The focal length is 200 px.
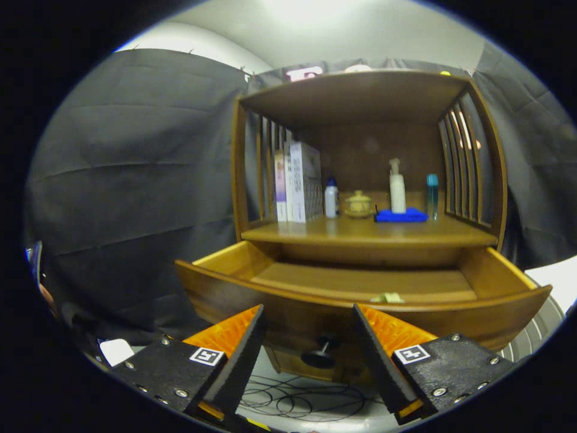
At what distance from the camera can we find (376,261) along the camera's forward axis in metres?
0.450

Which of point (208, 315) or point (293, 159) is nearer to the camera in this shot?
point (208, 315)

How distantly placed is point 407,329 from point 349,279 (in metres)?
0.336

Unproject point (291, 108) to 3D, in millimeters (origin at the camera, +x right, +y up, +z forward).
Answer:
(-1, 354, 485)

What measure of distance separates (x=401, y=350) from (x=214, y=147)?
123.2cm

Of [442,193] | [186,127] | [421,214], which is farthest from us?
[186,127]

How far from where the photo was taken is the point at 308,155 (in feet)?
1.842

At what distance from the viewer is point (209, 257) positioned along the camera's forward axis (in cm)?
33.3

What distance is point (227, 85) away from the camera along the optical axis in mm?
1062

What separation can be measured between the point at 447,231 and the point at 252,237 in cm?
41.8

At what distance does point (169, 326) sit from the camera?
0.742m

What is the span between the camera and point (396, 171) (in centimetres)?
52.6

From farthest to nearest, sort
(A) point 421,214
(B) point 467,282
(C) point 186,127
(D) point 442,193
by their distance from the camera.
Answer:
(C) point 186,127
(D) point 442,193
(A) point 421,214
(B) point 467,282

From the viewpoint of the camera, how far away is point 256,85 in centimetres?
114.8

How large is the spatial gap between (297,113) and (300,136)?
185 mm

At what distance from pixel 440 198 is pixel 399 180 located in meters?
0.182

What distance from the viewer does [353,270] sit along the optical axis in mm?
442

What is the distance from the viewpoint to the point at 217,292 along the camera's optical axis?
0.242 metres

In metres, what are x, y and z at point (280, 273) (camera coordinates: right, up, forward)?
(-0.020, -0.158, 0.461)

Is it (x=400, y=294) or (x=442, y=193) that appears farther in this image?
(x=442, y=193)

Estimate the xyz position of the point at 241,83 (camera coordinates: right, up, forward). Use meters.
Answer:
(-0.402, 1.186, 1.157)

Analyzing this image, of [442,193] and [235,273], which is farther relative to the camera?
[442,193]

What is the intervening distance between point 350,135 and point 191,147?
2.685 feet
